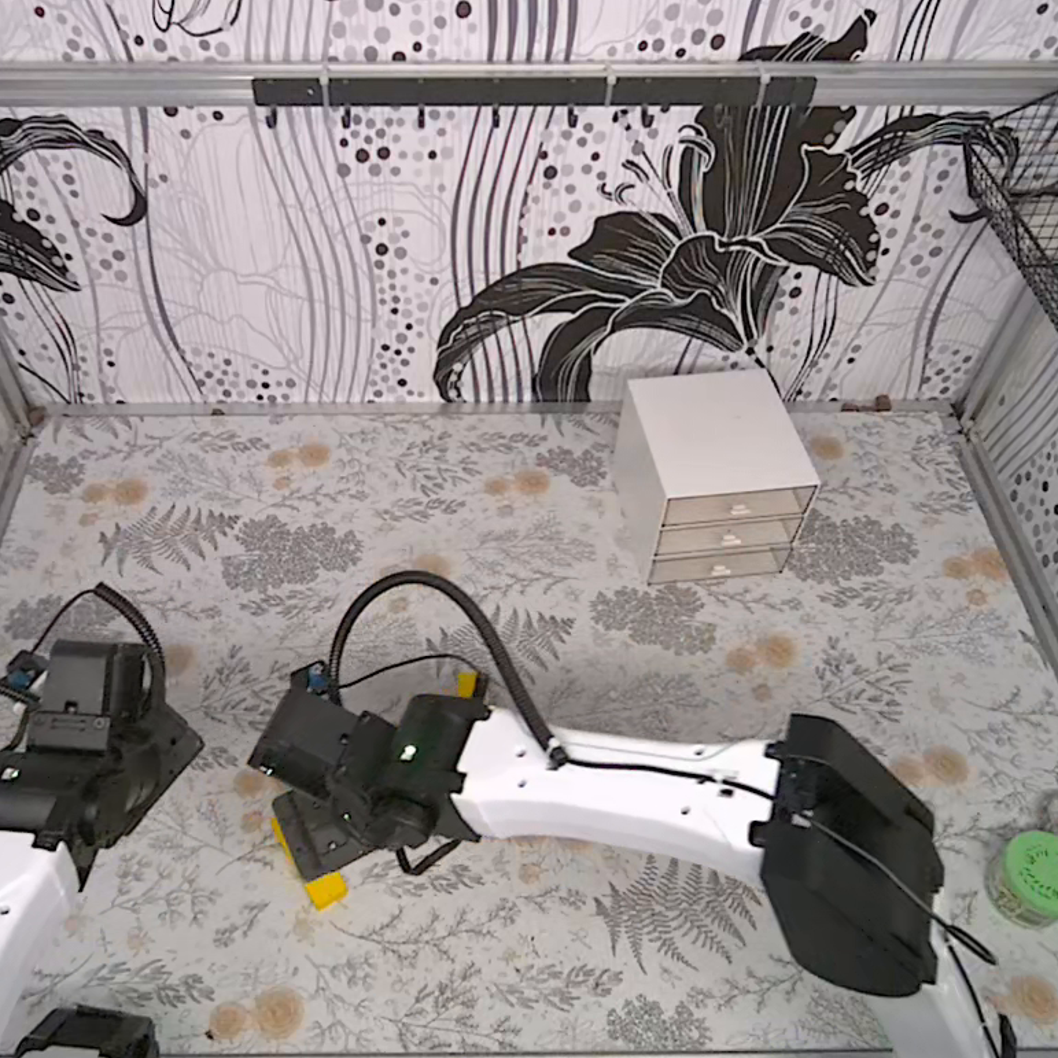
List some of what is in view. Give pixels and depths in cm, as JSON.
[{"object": "green round lid container", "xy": [1036, 877], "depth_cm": 82.1}, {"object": "white mini drawer cabinet", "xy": [716, 479], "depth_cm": 97.8}]
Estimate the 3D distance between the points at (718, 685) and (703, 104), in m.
0.573
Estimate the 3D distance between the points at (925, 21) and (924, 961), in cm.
81.6
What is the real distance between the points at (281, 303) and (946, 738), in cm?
83.0
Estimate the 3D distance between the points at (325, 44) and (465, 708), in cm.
65.1
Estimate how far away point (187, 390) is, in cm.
125.9
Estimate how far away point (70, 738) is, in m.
0.614
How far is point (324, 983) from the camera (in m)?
0.822
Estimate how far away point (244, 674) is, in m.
1.007
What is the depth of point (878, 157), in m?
1.025
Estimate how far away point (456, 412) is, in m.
1.269
